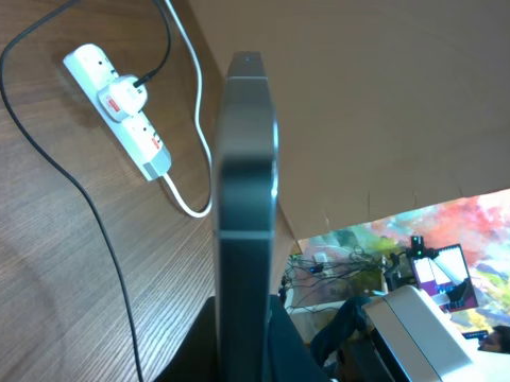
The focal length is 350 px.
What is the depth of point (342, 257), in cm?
240.9
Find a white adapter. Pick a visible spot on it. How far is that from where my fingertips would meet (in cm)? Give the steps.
Where the fingertips would meet: at (239, 313), depth ~ 9.5 cm
White adapter: at (101, 83), depth ~ 46.6 cm
Ahead = object depth - fingertip depth = 46.6 - 9.5 = 37.1 cm
Right of the fingertips ~ -19.2 cm
Down from the fingertips ~ -18.2 cm
Straight-line distance = sqrt(ahead**2 + right**2 + down**2) = sqrt(37.1**2 + (-19.2)**2 + (-18.2)**2) = 45.6 cm
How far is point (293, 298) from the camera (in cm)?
245.9
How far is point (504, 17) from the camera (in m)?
0.643
